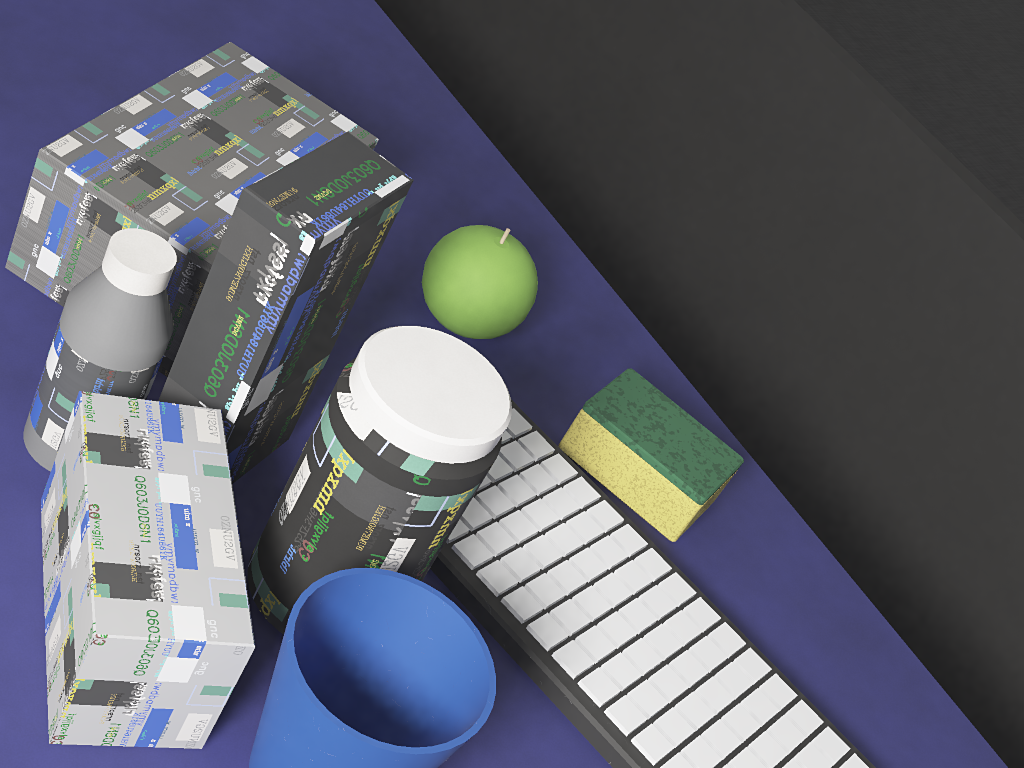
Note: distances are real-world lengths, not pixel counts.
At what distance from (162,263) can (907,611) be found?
0.738 metres

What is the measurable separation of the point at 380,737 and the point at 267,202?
24.3 centimetres

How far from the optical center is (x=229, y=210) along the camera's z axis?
0.814m

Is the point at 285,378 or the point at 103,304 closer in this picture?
the point at 103,304

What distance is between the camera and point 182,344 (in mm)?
720

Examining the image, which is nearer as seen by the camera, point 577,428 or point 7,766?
point 7,766

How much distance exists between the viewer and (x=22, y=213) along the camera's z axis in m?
0.811

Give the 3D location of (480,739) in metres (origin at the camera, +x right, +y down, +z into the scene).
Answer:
(-0.015, 0.169, 0.743)

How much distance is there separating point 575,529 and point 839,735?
17.6 cm

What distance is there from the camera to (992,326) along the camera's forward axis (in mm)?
1131

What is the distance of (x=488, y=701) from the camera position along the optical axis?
2.099 feet

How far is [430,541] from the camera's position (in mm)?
695

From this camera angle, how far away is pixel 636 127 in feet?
4.467

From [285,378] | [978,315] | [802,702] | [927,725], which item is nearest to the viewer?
[285,378]

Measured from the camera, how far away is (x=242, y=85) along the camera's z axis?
902mm

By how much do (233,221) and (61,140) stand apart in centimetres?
17.3

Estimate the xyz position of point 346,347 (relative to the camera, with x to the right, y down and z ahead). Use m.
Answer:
(-0.096, -0.021, 0.906)

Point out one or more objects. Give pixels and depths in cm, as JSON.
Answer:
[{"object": "bottle", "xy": [105, 337], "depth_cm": 69.6}]
